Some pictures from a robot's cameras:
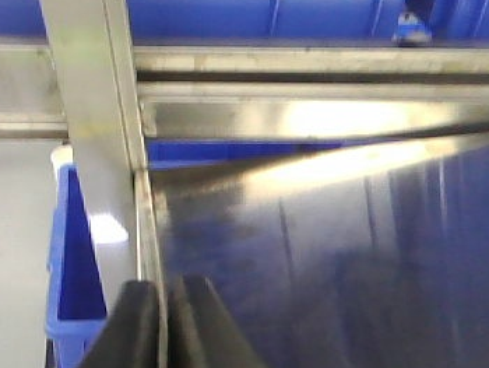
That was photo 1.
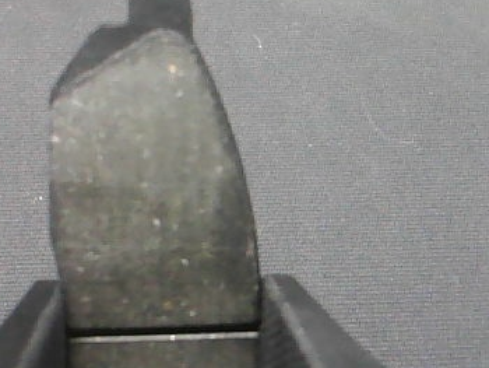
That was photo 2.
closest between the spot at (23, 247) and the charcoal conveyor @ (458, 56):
The spot at (23, 247).
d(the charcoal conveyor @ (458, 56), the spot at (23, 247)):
11.2 inches.
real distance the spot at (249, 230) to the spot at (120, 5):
13.6 inches.
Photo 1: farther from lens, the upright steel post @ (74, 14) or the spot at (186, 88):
The spot at (186, 88).
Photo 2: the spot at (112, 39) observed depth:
4.7 inches.
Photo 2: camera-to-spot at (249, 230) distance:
4.7 inches.
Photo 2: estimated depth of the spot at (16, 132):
15.0 inches.
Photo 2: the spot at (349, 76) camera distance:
16.7 inches.
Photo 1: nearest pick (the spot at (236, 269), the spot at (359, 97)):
The spot at (236, 269).
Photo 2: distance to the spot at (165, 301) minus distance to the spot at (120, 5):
-12.4 inches.
